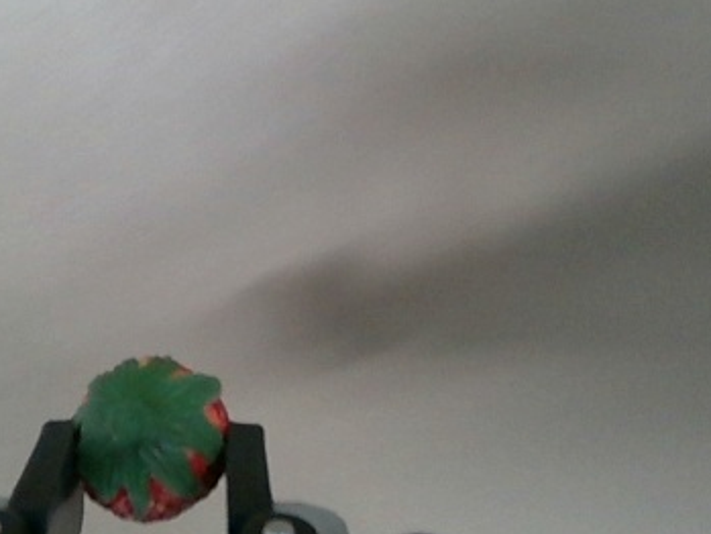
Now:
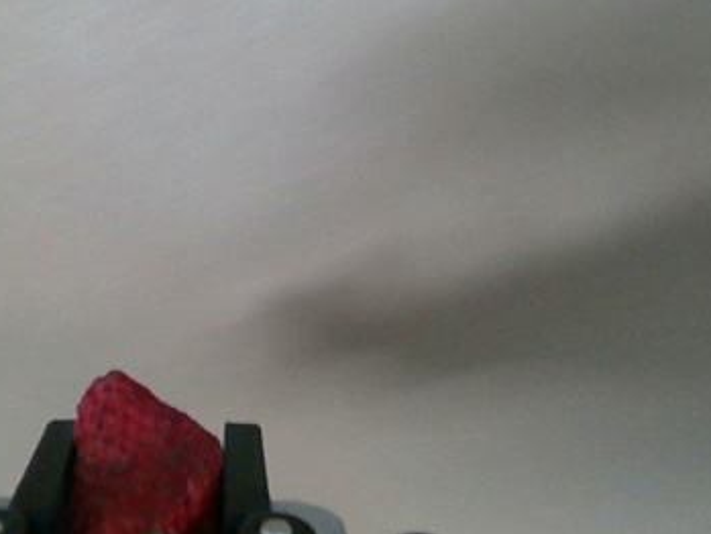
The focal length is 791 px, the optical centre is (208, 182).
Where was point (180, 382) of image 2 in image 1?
[8, 420]
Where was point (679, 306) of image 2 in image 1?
[431, 363]
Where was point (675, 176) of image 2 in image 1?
[426, 252]
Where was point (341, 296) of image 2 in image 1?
[149, 347]
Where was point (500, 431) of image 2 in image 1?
[287, 467]
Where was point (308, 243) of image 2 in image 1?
[119, 299]
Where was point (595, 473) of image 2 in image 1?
[367, 505]
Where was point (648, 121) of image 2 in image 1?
[404, 205]
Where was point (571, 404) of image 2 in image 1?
[345, 445]
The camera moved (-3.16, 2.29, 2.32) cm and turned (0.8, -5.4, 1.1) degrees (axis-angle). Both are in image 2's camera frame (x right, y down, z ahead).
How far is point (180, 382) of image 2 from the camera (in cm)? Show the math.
Same point in image 1: (8, 420)
Lens distortion: small
Corrected for the turn = (8, 420) rotated by (-0.8, 5.4, -1.1) degrees = (90, 431)
Disparity in x = 90 - 180 = -90 px
Pixels from centre = 90 - 208 = -118 px
Depth = (focal length * move right - pixels from centre * move ahead) / disparity = (791 * (-3.16) - (-118) * 2.32) / (-90) = (-2499.56 - (-273.76)) / (-90) = -2225.8 / (-90) = 24.7 cm
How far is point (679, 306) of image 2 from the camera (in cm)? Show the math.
Same point in image 1: (431, 363)
Lens distortion: small
Corrected for the turn = (431, 363) rotated by (-0.8, 5.4, -1.1) degrees = (519, 376)
Disparity in x = 519 - 679 = -160 px
Pixels from centre = 519 - 208 = 311 px
Depth = (focal length * move right - pixels from centre * move ahead) / disparity = (791 * (-3.16) - 311 * 2.32) / (-160) = (-2499.56 - 721.52) / (-160) = -3221.08 / (-160) = 20.1 cm
